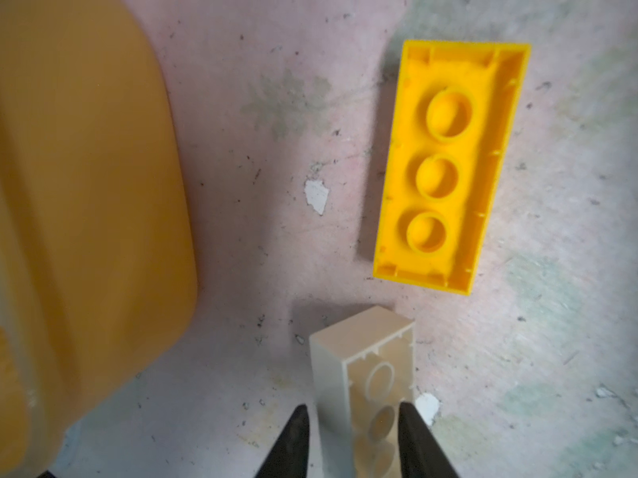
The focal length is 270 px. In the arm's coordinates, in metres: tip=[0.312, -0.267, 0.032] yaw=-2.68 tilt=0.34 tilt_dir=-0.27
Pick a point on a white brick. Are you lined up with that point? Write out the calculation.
White brick: pixel (365, 355)
Going straight down, the gripper lands at: (351, 413)
Gap right in the picture ≈ 0.007 m
Gap up in the picture ≈ 0.027 m
Picture right, in the arm's axes = (cos(yaw), sin(yaw)) = (cos(-2.68), sin(-2.68)) = (-0.895, -0.445)
Picture up, in the arm's axes = (-sin(yaw), cos(yaw)) = (0.445, -0.895)
Move = gap right × picture right + gap up × picture up = 0.007 × (-0.895, -0.445) + 0.027 × (0.445, -0.895) = (0.006, -0.027) m
Goal = tip + move = (0.312, -0.267) + (0.006, -0.027) = (0.318, -0.294) m
Length of the move = √(0.006² + (-0.027)²) = 0.028 m
Lined up (within 0.02 m)? 0.028 ≥ 0.02, so no
